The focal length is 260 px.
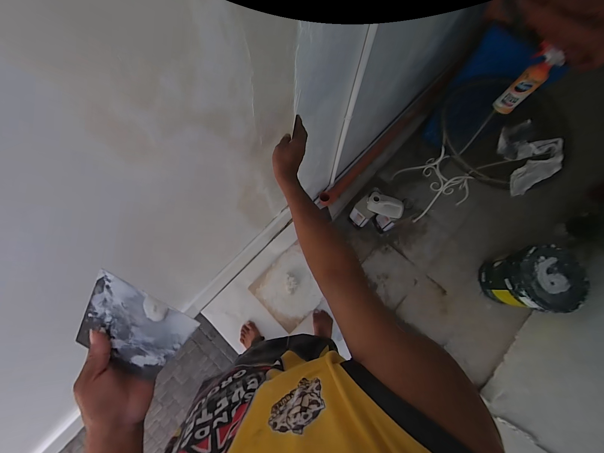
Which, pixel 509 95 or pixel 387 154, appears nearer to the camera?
pixel 509 95

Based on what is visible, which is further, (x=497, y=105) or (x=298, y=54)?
(x=497, y=105)

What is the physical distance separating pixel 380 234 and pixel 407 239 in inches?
6.33

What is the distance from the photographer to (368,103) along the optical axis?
3.481 feet

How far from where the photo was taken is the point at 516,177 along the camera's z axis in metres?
0.949

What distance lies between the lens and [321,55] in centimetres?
55.6

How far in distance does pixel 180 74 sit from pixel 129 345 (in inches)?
14.61

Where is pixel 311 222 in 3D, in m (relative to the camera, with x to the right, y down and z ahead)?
(0.019, -0.008, 0.531)

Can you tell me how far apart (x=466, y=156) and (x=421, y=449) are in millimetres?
1381

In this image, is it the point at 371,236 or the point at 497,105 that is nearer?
the point at 497,105

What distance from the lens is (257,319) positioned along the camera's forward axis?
4.436 feet

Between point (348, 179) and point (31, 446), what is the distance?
1797mm

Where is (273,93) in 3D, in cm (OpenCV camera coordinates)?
(-5.7, -27.2, 53.9)

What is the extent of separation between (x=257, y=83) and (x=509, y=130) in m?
1.027

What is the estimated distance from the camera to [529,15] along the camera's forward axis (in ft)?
3.028

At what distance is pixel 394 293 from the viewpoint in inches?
57.17

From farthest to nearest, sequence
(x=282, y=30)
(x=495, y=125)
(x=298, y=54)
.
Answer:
1. (x=495, y=125)
2. (x=298, y=54)
3. (x=282, y=30)

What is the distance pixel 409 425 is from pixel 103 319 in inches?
15.03

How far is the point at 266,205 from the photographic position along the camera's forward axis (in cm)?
99.5

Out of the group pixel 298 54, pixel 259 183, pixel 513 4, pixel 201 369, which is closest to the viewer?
pixel 298 54

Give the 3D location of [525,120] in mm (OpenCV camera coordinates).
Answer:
(871, -413, 1025)

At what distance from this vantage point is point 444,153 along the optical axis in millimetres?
1287

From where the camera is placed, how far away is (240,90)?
0.459 metres
